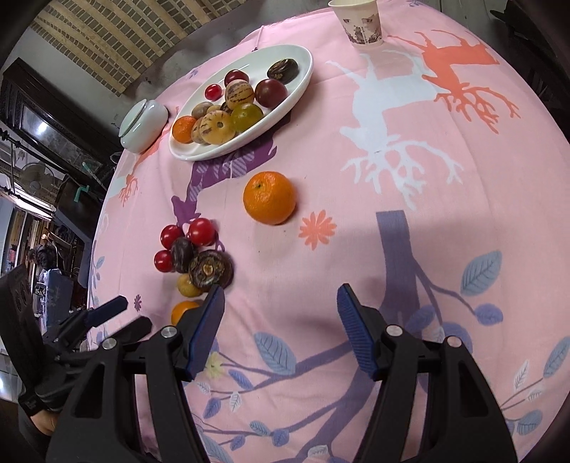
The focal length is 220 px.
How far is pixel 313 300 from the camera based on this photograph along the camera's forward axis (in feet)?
0.54

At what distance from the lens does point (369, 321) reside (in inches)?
3.25

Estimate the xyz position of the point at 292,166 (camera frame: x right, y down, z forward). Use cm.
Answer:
(1.0, -6.6, 21.3)

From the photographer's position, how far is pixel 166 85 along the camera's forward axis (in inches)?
34.06

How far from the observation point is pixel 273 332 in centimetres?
17.1

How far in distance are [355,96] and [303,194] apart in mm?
136

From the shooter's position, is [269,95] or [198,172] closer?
[269,95]

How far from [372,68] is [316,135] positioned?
0.13 metres

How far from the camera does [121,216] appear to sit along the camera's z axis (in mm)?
367

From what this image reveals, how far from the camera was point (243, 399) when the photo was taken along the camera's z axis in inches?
6.30

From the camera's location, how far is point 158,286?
25.6 cm

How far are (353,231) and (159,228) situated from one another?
27.0 cm

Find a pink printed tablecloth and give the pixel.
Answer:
(356, 285)

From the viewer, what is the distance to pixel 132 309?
0.27m

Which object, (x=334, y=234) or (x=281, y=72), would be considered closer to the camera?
(x=334, y=234)

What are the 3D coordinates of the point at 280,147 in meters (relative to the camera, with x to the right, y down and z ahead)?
(-0.003, -0.094, 0.227)

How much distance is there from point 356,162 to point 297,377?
19.1 cm
